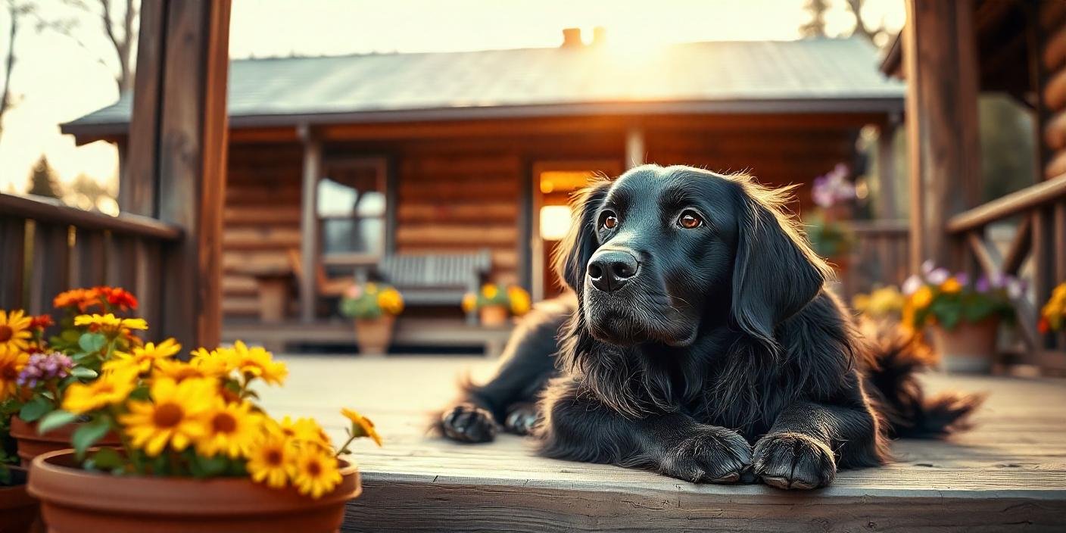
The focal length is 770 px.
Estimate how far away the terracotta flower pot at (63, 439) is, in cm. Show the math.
Opposite edges: (9, 433), (120, 444)
Physical size ≈ 23.5 cm
Size in pixels = sqrt((120 - 9)^2 + (444 - 433)^2) = 112 px
Distance = focal length * physical size / size in pixels = 770 * 23.5 / 112 = 161.6 cm
